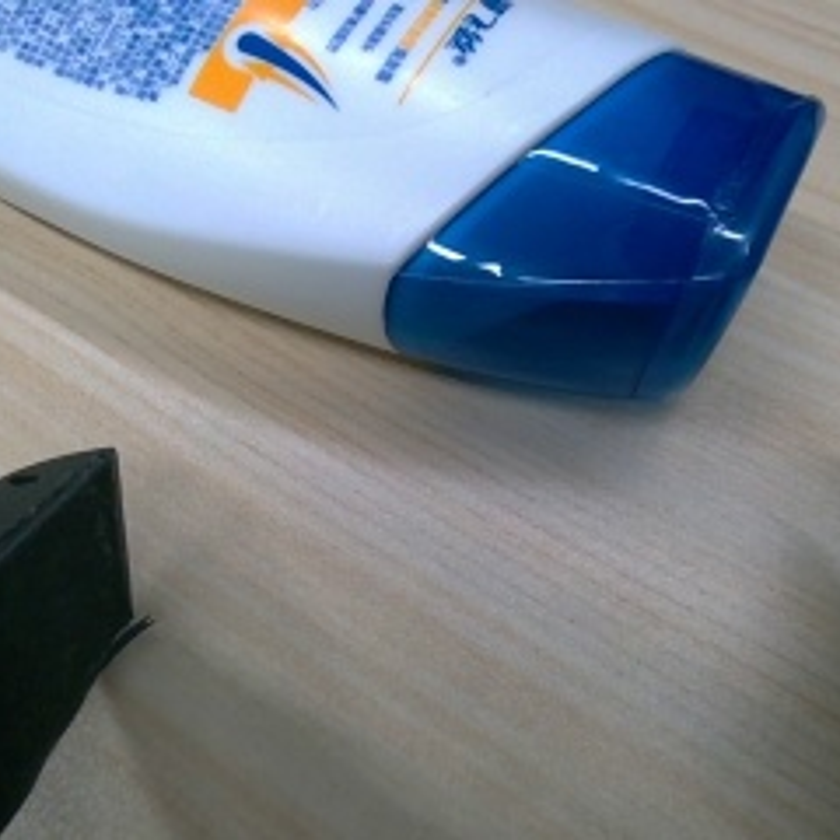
- After spinning the image half a turn, is the blue cap at <572, 288> on the left-hand side?
[A] yes
[B] no
- [A]
- If the blue cap at <572, 288> were knocked straight sideways toward the farther of the photo's left and right edges, which edge would it head for, right or left?
[A] left
[B] right
- [A]
